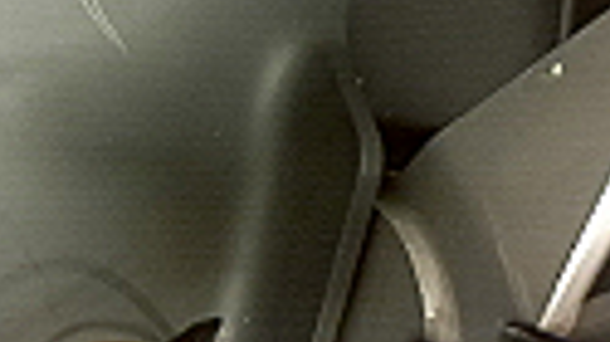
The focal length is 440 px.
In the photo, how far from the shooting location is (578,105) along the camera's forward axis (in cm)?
13.0

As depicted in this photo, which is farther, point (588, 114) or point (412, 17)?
point (412, 17)

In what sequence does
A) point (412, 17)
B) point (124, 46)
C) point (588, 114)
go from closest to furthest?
point (588, 114)
point (124, 46)
point (412, 17)

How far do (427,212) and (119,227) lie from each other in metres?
0.123

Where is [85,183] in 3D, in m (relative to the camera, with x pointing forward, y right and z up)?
(0.169, -0.088, -0.005)

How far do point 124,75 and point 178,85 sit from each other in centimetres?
2.1

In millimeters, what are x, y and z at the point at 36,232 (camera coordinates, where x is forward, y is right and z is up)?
(164, -105, -24)

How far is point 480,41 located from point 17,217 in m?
0.272

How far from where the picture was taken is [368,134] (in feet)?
0.564

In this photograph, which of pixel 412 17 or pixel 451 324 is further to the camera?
pixel 412 17

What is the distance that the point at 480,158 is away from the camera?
0.150 m

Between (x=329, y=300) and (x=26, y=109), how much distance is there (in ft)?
0.454

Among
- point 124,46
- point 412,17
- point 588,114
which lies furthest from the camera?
point 412,17

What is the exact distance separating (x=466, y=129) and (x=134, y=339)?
0.530ft

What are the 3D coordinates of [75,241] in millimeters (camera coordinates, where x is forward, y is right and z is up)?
(171, -93, -29)

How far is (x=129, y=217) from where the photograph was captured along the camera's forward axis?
0.179 meters

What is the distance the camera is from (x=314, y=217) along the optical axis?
0.599 feet

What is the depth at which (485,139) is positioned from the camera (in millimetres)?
150

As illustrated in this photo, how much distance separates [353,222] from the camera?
172 millimetres

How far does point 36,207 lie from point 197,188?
0.063m

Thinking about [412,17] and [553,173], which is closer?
[553,173]

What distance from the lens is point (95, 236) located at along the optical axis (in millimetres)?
174

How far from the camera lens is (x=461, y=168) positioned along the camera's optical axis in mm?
155
